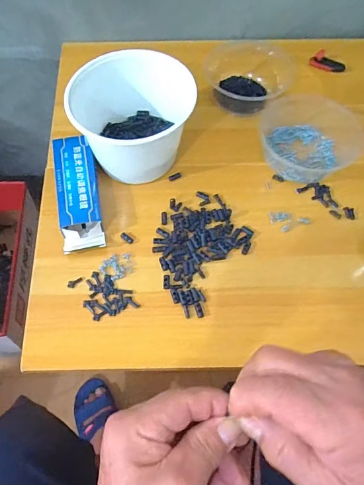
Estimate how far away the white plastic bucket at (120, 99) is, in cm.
55.4
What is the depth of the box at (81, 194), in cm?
55.2
